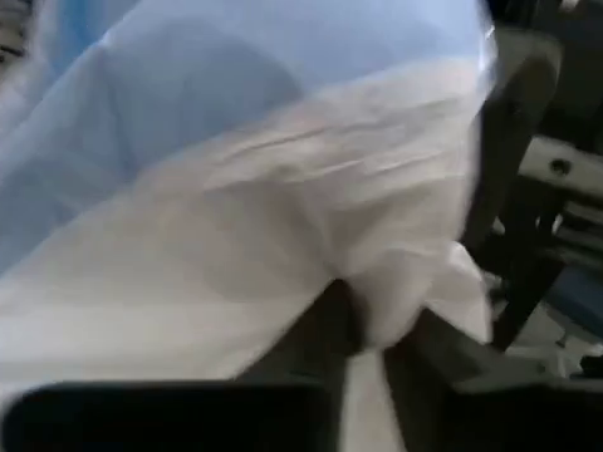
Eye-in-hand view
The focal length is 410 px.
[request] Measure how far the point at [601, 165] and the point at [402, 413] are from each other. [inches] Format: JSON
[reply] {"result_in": 4.5}
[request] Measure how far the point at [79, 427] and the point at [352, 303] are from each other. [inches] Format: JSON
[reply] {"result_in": 2.4}
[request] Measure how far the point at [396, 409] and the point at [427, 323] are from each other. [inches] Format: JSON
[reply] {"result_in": 0.9}
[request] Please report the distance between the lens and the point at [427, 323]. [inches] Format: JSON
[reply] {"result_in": 3.0}
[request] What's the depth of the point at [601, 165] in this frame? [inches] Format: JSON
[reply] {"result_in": 5.2}
